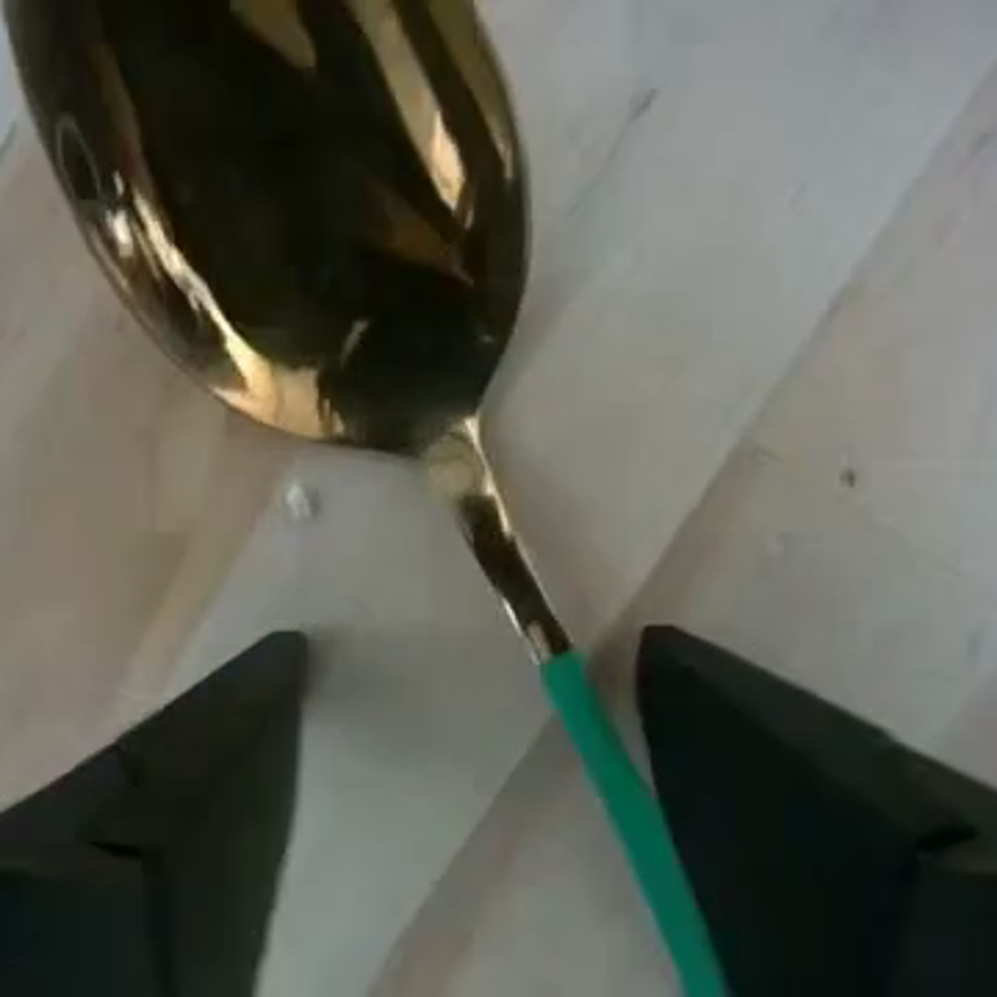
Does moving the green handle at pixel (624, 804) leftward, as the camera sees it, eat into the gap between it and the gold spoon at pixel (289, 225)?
yes
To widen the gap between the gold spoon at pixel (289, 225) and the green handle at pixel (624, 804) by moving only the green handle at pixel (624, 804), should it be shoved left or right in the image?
right
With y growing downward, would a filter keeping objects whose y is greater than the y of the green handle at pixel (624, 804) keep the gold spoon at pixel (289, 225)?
no
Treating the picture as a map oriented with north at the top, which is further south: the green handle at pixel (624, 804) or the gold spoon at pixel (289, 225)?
the green handle
